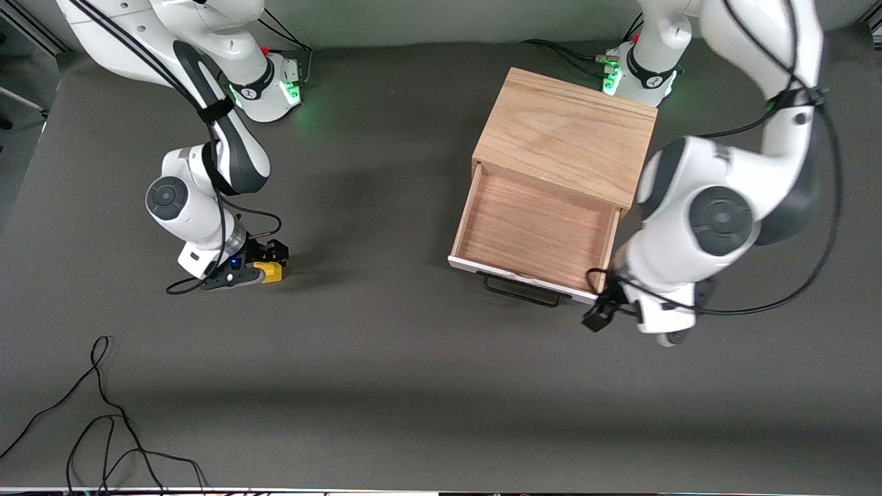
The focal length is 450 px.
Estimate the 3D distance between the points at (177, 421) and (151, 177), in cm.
65.5
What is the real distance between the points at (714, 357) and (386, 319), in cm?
73.8
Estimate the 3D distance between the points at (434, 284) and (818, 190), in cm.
75.0
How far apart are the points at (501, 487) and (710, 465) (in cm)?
43.0
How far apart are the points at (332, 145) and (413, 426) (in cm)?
75.4
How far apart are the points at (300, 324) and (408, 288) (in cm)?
26.9
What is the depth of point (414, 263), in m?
1.104
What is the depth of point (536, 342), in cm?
102.6
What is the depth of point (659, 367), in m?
0.991
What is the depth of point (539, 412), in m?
0.971
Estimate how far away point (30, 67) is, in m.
2.448
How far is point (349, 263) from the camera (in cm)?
111.0
